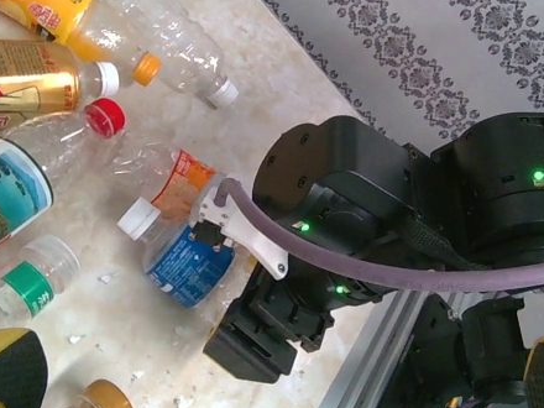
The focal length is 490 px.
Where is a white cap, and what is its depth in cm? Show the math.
Position in the image: (142, 213)
Endpoints: (125, 233), (151, 204)
Size in the image = √((151 - 125)² + (233 - 204)²) = 39 px
Actual size ≈ 3.1 cm
Depth = focal length × actual size / size in the image = 490 × 3.1 / 39 = 38.9 cm
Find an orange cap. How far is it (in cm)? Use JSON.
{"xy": [147, 67], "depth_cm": 46.0}
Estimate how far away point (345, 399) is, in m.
0.466
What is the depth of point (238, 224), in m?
0.314
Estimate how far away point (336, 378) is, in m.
0.471
